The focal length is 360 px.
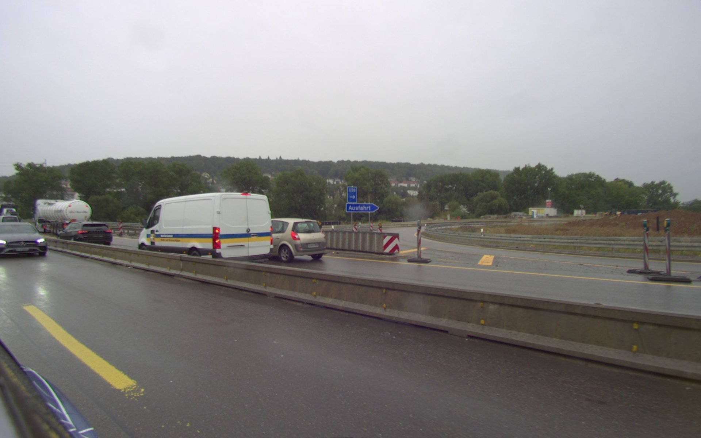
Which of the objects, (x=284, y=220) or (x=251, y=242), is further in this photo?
(x=284, y=220)

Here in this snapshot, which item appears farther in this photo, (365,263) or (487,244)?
(487,244)

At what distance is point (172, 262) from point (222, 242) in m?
1.99

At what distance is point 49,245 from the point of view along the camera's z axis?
20.1 metres

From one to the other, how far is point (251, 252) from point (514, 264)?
873cm

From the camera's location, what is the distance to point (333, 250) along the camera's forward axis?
43.4ft

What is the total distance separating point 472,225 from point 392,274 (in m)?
59.8

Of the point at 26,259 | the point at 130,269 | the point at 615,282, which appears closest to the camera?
the point at 615,282

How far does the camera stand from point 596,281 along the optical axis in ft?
28.5

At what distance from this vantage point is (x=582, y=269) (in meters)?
10.8

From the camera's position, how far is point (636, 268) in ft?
34.5

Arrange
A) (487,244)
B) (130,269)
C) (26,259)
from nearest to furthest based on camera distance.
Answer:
(130,269), (26,259), (487,244)

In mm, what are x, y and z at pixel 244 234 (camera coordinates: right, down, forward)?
(-2609, 418, 9464)

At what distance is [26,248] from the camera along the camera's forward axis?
16.6m

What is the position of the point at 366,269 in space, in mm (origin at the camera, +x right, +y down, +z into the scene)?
(657, 1565, 11295)

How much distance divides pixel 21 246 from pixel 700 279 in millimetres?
24228

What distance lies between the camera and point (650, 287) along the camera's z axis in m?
7.91

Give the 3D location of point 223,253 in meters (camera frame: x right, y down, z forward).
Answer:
(-3.14, 0.90, 9.41)

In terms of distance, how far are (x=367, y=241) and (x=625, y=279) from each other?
9.25m

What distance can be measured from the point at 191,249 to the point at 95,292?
9.07 feet

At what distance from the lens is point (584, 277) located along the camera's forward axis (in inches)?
371

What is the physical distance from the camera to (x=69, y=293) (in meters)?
7.95

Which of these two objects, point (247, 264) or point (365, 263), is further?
point (365, 263)
